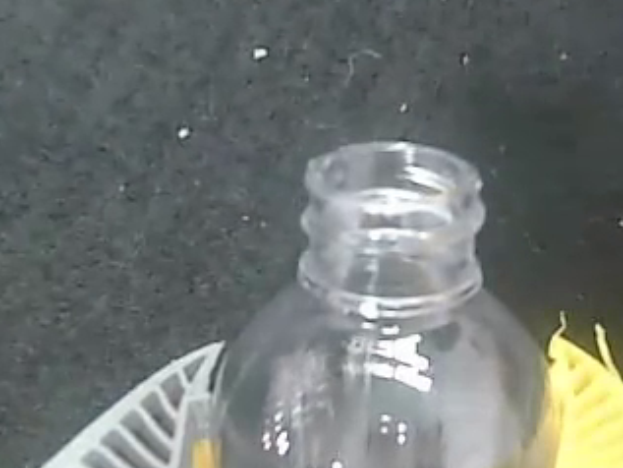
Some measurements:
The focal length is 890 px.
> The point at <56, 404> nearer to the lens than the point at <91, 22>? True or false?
false
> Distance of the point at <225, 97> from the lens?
0.133 m
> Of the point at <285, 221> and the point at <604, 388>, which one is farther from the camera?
the point at <285, 221>
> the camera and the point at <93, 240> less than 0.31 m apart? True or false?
true
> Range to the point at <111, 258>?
0.143 m
